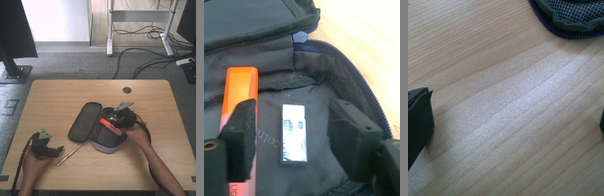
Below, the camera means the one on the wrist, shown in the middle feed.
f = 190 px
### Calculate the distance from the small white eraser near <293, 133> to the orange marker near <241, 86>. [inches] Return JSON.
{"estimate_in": 2}

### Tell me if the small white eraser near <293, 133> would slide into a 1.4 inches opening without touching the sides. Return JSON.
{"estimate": true}

